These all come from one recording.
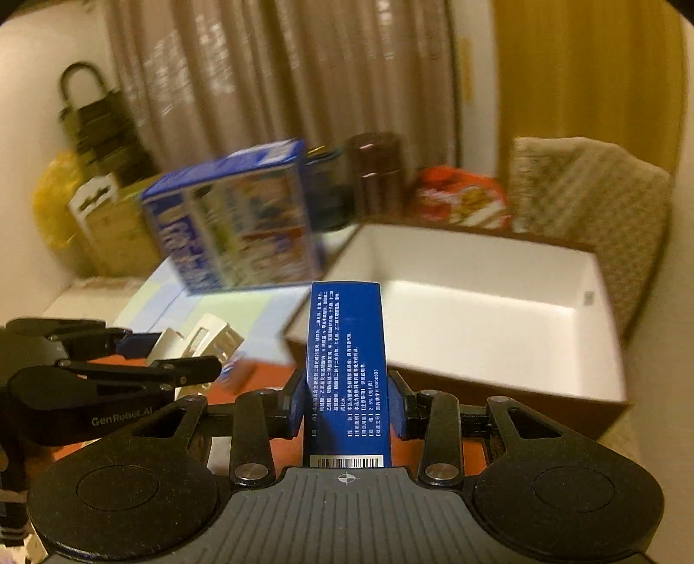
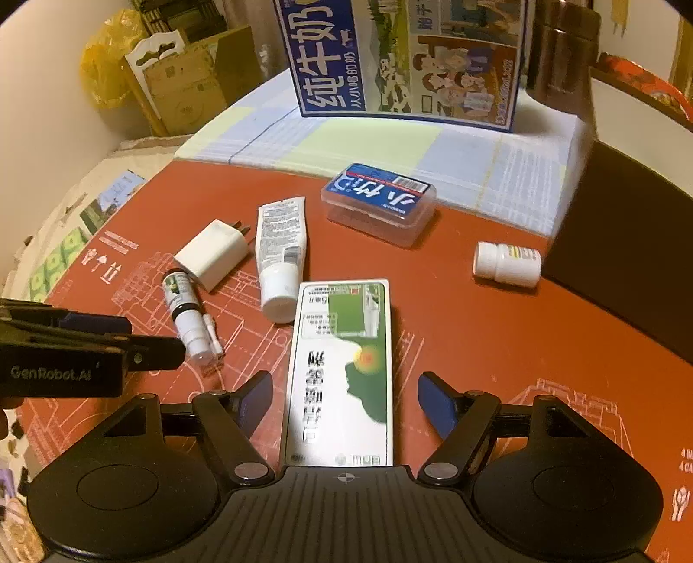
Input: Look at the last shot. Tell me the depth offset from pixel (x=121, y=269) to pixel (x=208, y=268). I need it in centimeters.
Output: Around -4.9 centimetres, I think.
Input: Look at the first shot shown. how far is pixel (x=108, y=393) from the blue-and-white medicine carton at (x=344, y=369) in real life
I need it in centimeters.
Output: Estimated: 10.3 centimetres.
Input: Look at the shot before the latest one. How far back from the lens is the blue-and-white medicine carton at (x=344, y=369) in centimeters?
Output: 13.1 centimetres or so.
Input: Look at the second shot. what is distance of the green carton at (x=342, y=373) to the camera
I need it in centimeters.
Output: That's 16.4 centimetres.
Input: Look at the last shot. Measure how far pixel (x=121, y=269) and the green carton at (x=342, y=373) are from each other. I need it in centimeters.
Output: It's about 26.9 centimetres.
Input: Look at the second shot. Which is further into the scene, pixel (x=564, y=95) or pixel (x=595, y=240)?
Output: Looks like pixel (x=564, y=95).
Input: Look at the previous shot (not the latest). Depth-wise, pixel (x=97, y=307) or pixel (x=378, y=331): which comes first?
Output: Going with pixel (x=378, y=331).
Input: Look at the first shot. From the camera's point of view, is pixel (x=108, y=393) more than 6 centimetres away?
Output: yes
